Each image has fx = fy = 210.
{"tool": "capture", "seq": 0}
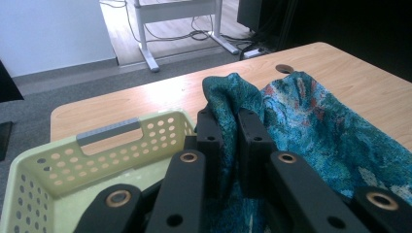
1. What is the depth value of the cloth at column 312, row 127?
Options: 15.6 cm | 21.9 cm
15.6 cm
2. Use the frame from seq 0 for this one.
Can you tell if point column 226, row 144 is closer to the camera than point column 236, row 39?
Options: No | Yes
Yes
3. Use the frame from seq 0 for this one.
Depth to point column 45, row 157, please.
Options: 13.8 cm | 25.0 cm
25.0 cm
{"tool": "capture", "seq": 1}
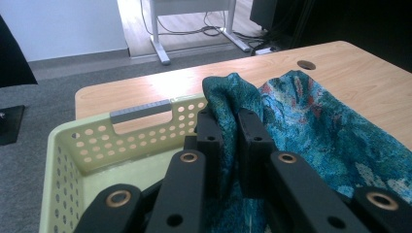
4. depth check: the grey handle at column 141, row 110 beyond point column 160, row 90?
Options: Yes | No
No
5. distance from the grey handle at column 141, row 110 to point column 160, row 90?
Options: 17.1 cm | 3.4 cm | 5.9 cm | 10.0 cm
17.1 cm
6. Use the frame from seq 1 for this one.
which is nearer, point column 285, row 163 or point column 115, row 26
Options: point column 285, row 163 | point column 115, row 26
point column 285, row 163
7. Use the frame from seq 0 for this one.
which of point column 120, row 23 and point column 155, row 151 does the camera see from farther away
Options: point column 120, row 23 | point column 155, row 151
point column 120, row 23
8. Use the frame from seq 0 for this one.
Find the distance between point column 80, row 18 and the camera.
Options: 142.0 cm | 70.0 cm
142.0 cm
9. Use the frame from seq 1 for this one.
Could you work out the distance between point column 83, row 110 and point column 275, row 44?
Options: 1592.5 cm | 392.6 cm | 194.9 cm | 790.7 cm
194.9 cm
